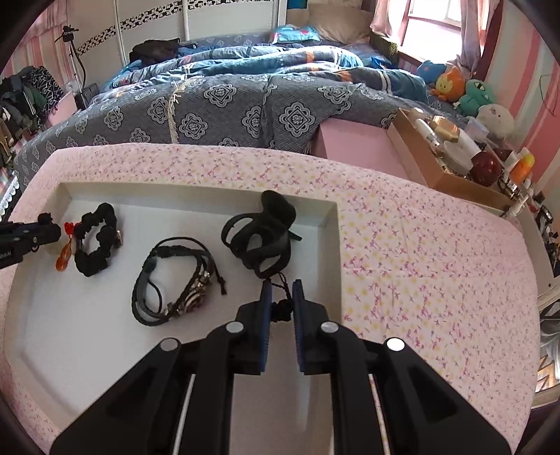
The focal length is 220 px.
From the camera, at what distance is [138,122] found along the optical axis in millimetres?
452

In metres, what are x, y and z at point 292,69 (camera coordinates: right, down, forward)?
(0.057, -0.760, 0.816)

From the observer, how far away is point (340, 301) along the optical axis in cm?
11.6

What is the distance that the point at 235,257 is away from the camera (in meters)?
0.161

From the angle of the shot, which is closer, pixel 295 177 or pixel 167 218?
pixel 167 218

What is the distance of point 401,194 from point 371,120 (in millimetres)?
350

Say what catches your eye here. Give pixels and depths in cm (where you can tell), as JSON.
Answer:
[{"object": "thin black cord", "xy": [281, 304]}, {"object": "pink box", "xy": [356, 147], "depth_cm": 40.5}]

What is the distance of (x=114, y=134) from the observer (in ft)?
1.525

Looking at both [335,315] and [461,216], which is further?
[461,216]

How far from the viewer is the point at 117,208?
179mm

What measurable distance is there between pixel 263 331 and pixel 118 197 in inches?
7.91

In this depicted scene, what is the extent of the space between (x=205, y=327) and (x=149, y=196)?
0.125 m

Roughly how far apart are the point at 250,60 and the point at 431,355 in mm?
1207

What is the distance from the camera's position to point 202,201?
0.556 ft

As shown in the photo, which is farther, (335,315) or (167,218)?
(167,218)

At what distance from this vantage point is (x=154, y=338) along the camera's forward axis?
4.77 inches

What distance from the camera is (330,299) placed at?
5.13 inches

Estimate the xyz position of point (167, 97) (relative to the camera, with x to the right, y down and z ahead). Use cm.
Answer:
(-29.1, -33.9, 42.1)
